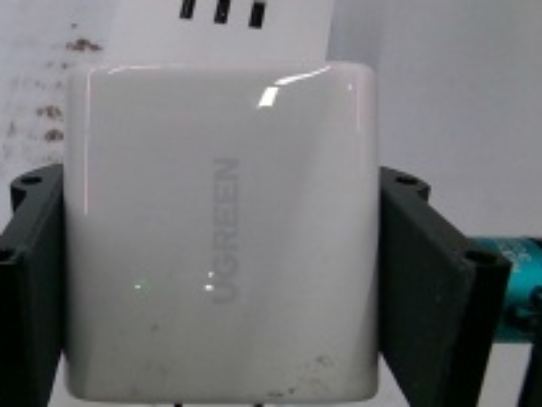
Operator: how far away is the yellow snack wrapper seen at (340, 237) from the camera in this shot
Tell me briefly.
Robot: I don't see a yellow snack wrapper.
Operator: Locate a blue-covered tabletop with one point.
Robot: No blue-covered tabletop in view, so I can't say.
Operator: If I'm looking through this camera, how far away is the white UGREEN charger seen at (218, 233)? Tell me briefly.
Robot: Roughly 8.9 cm.
